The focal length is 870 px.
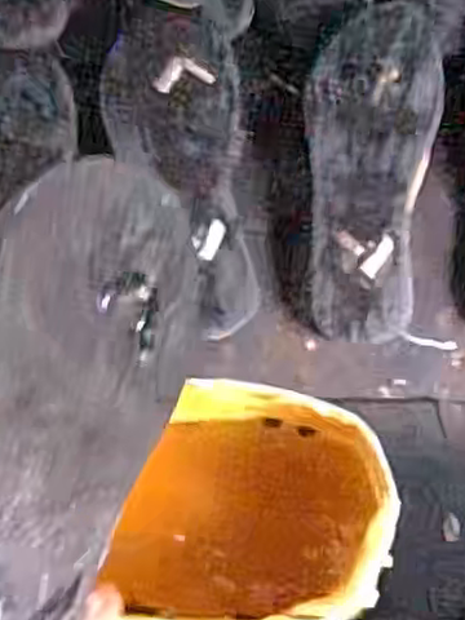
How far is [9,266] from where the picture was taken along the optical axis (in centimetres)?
29.6

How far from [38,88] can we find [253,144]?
162mm

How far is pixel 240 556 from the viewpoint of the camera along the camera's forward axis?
0.491 meters

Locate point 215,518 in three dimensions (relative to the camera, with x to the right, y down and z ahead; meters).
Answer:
(-0.010, 0.121, 0.498)

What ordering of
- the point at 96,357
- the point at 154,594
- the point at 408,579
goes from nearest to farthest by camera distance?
the point at 96,357 → the point at 154,594 → the point at 408,579

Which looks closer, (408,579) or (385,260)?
(408,579)

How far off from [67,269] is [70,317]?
0.018 m

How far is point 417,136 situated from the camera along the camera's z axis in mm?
618

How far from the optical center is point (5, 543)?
27.0 centimetres

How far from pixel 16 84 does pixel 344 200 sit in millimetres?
257

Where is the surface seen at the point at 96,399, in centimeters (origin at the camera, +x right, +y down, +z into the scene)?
(-4.9, 3.3, 31.4)

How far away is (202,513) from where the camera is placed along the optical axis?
49.8 centimetres

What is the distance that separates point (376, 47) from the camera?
0.636m

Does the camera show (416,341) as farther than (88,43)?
No

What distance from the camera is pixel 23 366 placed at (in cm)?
29.2

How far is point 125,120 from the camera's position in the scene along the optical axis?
649mm

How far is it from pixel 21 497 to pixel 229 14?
48.4 cm

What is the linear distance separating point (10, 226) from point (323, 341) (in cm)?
33.6

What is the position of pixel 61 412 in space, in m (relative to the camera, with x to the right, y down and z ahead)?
(-0.058, 0.035, 0.299)

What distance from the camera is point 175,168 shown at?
63.9 cm

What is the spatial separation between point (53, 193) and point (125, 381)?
0.241ft

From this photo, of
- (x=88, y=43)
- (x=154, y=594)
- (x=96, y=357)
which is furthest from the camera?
(x=88, y=43)

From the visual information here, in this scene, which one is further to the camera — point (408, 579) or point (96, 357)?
point (408, 579)
